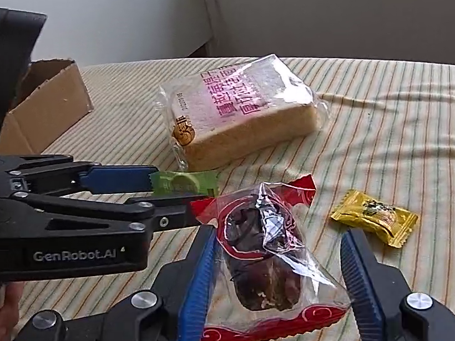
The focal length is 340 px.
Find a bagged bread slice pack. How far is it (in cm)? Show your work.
Pixel: (224, 115)
Endpoints: (169, 131), (312, 89)
Size in pixels = sqrt((312 - 169)**2 + (131 - 89)**2) = 149 px
Physical size ~ 11.0 cm
Distance = focal length * physical size / size in pixels = 340 * 11.0 / 149 = 25.1 cm
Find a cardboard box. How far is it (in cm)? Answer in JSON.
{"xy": [51, 97], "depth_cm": 30.5}
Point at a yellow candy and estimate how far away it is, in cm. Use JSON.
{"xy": [359, 209], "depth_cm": 18.8}
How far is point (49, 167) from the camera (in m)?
0.179
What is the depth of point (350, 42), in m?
0.749
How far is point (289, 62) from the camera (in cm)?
36.7
